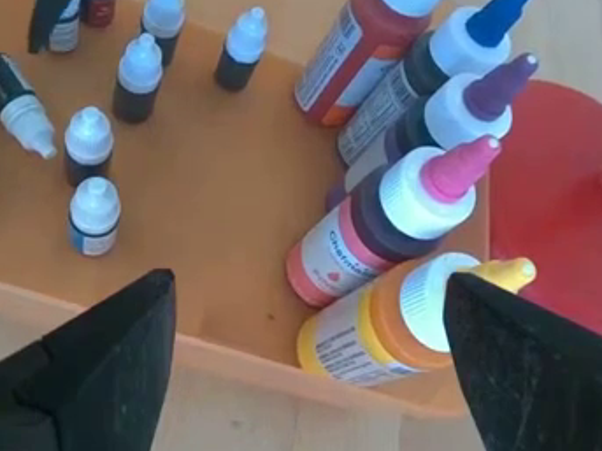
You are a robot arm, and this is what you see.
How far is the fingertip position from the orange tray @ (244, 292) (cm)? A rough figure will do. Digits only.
14

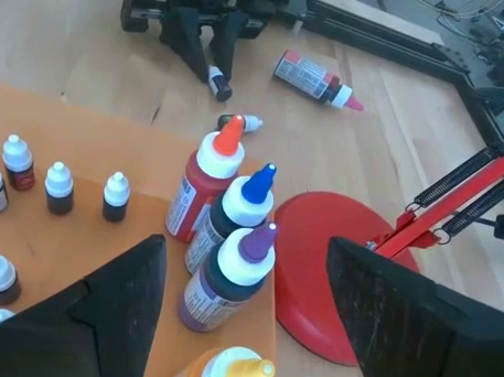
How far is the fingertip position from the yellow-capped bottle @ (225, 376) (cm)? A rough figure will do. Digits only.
6

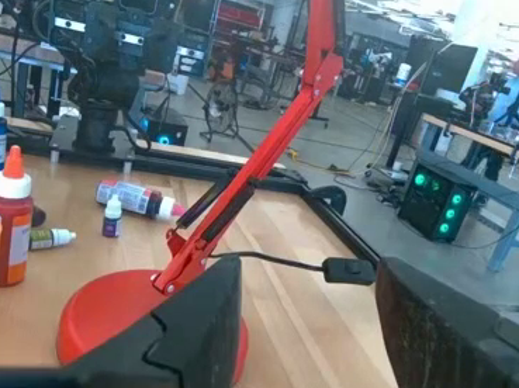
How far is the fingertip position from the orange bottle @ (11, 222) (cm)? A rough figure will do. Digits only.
33

